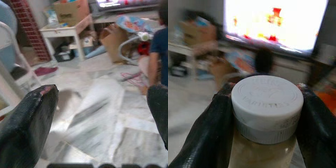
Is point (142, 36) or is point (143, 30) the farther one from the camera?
Comparing how far point (142, 36) and point (143, 30) are from the camera, the farther is point (143, 30).
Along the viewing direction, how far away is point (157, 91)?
Measured from the camera, point (157, 91) is 3.3 inches away.
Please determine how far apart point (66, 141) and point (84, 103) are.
distance from point (66, 141) to point (84, 103) is roughly 12.9 inches
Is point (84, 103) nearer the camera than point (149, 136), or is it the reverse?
Of point (84, 103) and point (149, 136), the one in front from the camera's view is point (149, 136).
